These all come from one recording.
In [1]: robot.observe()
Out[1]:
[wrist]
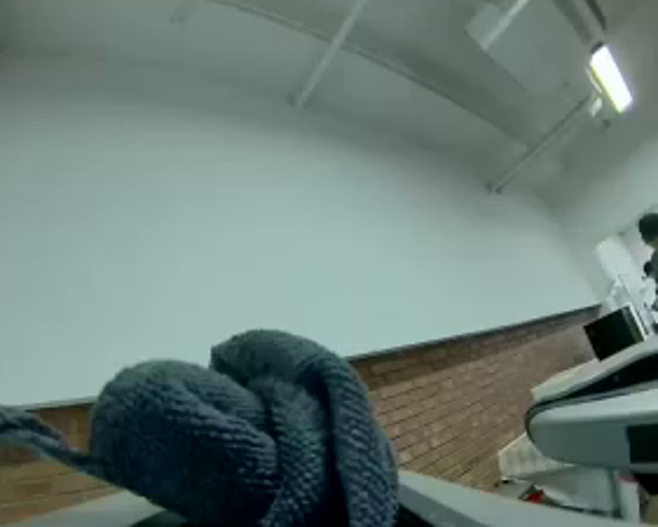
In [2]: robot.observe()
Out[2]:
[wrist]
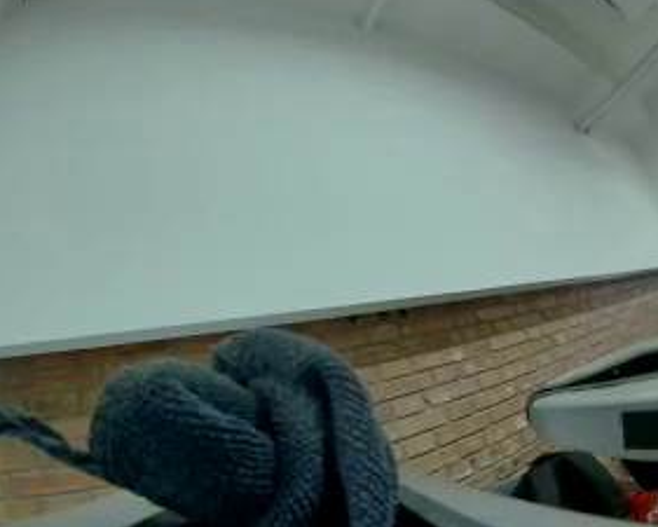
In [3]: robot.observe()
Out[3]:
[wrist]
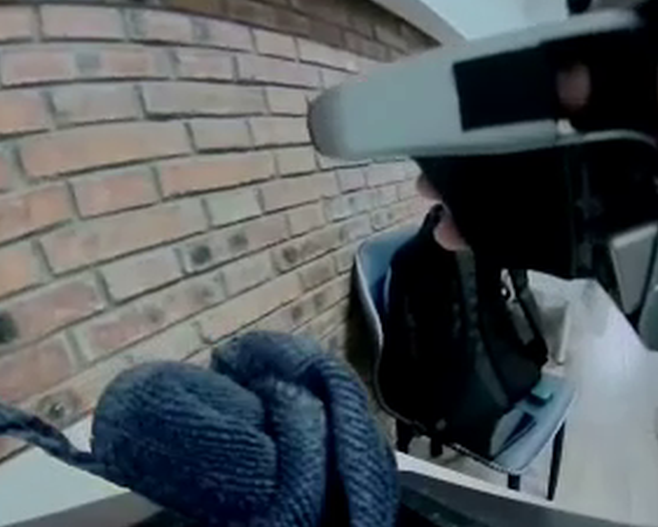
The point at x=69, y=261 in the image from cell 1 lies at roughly 0.99 metres from the camera.
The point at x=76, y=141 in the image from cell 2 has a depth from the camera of 0.86 metres.
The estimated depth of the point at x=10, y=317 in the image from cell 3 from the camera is 0.31 metres.
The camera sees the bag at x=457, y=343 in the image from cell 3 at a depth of 0.69 metres.
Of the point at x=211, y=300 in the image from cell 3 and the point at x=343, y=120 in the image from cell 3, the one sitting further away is the point at x=211, y=300 in the image from cell 3.
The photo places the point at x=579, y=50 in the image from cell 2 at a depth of 2.50 metres.
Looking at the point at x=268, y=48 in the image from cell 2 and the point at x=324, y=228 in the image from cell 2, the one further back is the point at x=268, y=48 in the image from cell 2.
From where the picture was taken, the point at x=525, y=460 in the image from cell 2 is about 1.04 metres away.
